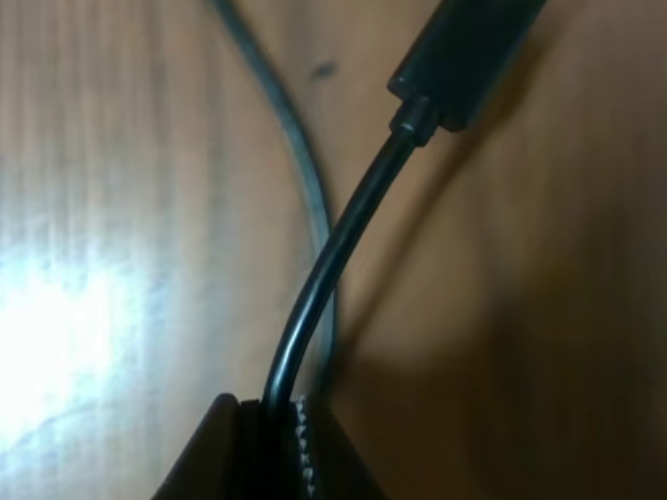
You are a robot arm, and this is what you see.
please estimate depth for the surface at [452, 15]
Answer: 0.090 m.
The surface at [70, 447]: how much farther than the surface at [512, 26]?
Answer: 0.033 m.
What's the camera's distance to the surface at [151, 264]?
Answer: 0.130 m.
